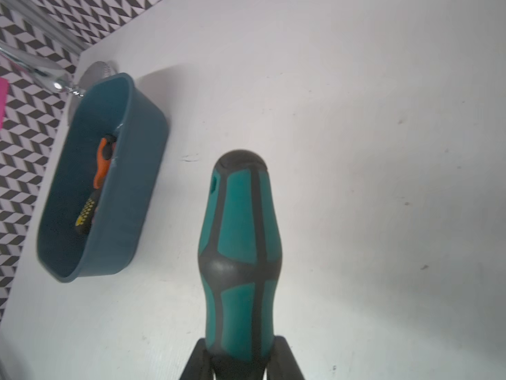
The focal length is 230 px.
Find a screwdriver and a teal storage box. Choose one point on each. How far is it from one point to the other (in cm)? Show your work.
Screwdriver: at (241, 239), depth ≈ 6.5 cm
Teal storage box: at (115, 111), depth ≈ 36.4 cm
Difference across the image ≈ 23.8 cm
Depth difference = 36.4 - 6.5 = 29.9 cm
Distance = √(difference across the image² + depth difference²) = √(23.8² + 29.9²) = 38.2 cm
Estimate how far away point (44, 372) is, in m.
0.362
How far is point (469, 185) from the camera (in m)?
0.136
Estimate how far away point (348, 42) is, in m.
0.198
